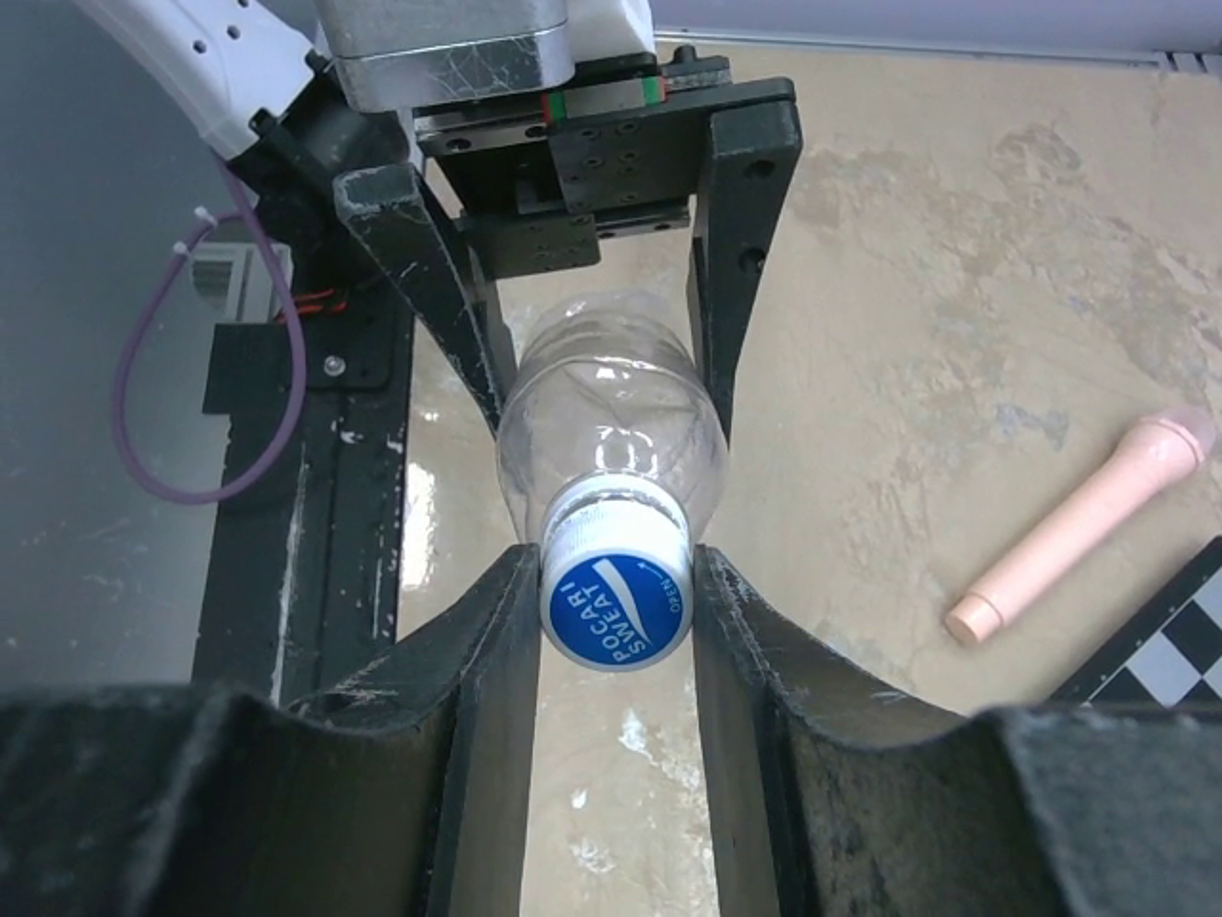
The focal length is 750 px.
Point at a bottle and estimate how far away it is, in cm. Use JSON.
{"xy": [608, 438], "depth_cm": 18.0}
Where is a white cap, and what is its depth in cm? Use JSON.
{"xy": [617, 543], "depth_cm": 13.5}
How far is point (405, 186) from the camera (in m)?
0.178
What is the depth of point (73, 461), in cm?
45.6
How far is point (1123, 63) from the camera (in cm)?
68.3
